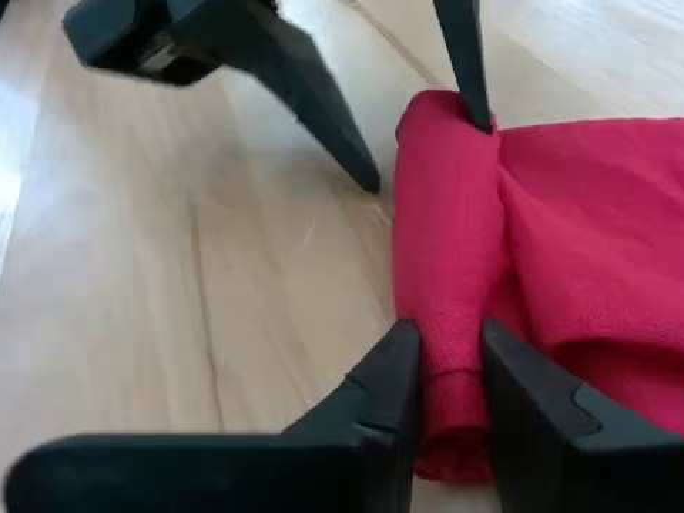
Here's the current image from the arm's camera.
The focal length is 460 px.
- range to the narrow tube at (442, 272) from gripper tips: 15 millimeters
